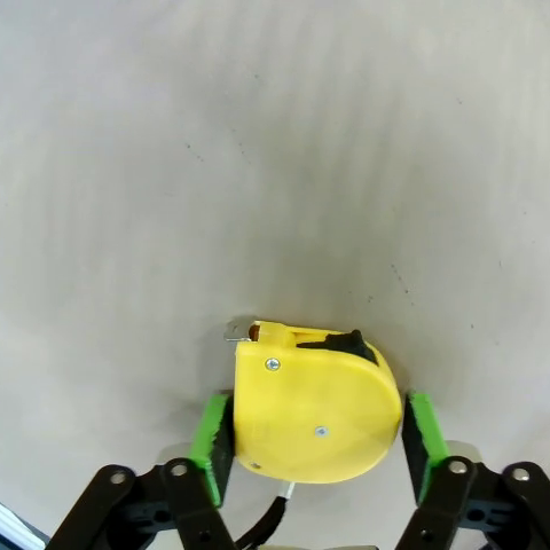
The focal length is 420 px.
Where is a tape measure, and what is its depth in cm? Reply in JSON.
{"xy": [315, 416], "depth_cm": 12.3}
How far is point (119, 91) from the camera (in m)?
0.11
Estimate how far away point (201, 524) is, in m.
0.08
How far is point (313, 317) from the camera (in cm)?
14.2
